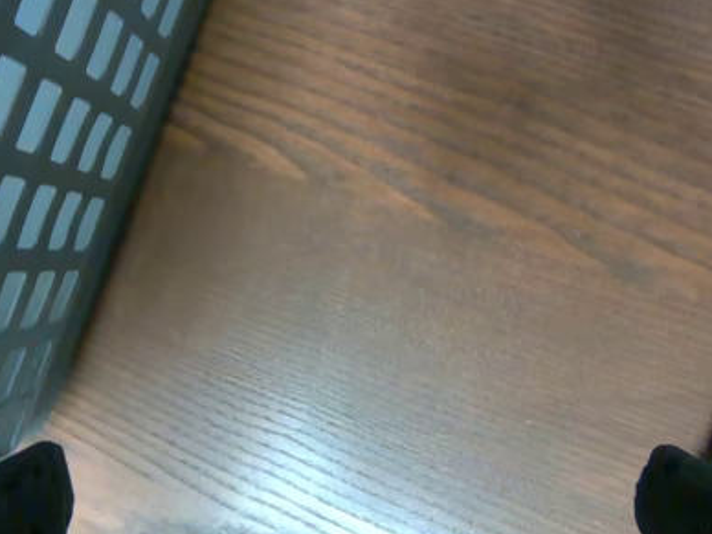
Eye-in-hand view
**Question:** how far is it the point at column 83, row 158 to the point at column 164, row 81
I need it in mm.
**Answer:** about 75 millimeters

**Question:** how far is it the point at column 111, row 384 to the point at column 353, row 167
I need it in mm.
**Answer:** about 180 millimeters

**Question:** how far is it the point at column 54, row 140 to the point at column 35, row 340
I need it in mm.
**Answer:** about 104 millimeters

**Question:** What's the distance from my viewpoint to the point at column 35, row 340? I need it in mm.
**Answer:** about 277 millimeters

**Question:** Which of the point at column 353, row 167 or the point at column 83, row 158 is the shorter distance from the camera?
**Answer:** the point at column 83, row 158

